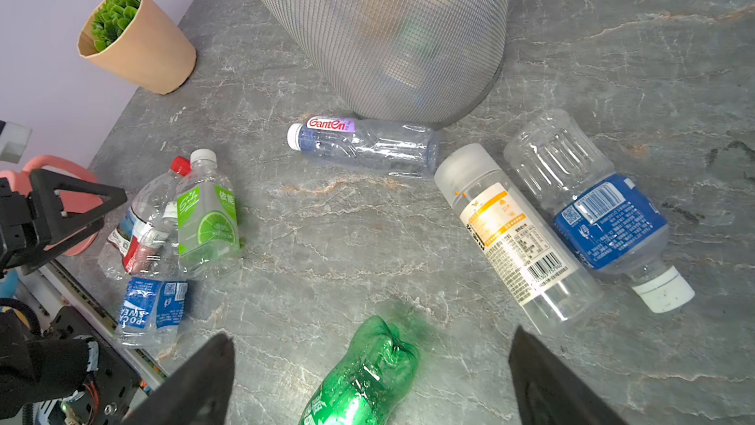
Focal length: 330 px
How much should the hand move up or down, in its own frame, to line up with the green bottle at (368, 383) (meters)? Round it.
down: 0.18 m
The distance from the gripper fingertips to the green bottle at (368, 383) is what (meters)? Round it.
0.21 m
